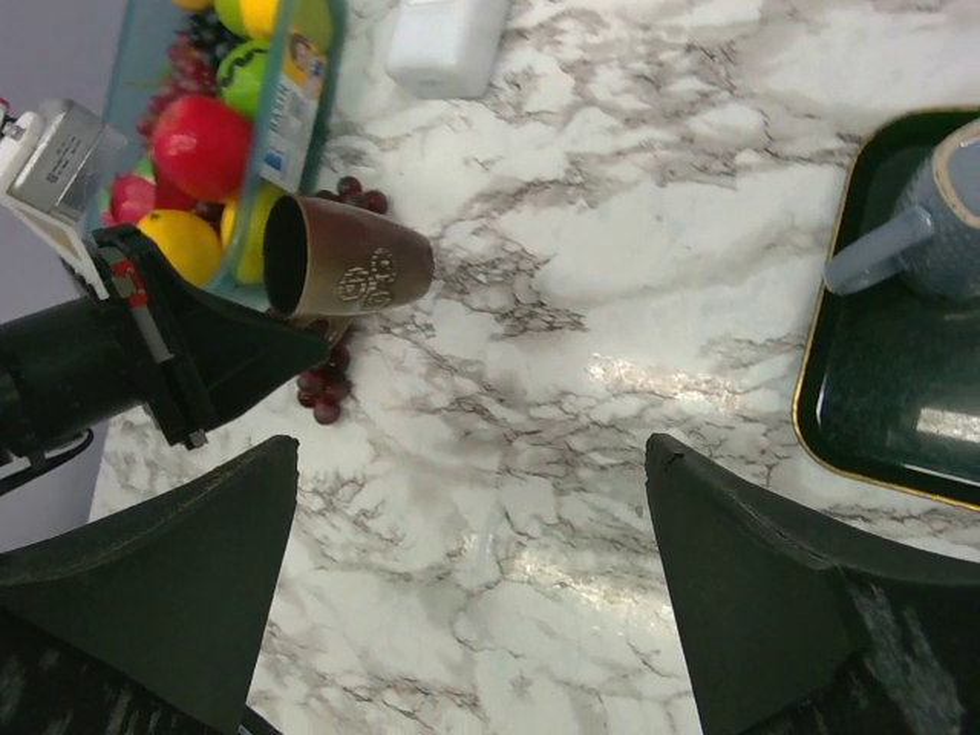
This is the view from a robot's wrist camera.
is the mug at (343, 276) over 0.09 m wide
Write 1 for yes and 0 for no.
0
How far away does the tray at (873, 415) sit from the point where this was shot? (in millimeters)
Roughly 301 mm.
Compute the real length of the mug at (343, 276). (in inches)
Estimated 3.9 in.
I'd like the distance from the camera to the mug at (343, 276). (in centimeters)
It's roughly 31.3 cm from the lens.
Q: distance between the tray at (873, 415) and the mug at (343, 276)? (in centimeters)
I get 28.0 cm.
